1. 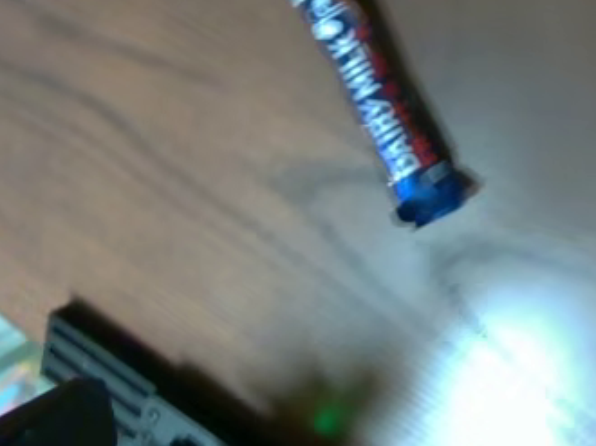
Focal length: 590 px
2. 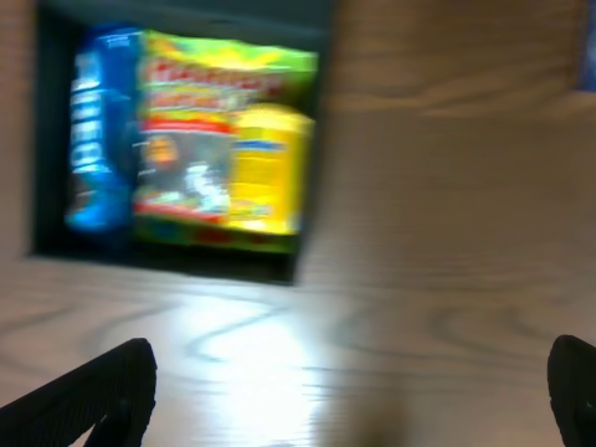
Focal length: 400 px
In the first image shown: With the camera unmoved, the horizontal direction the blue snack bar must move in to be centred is left.
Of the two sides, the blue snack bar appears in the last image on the left.
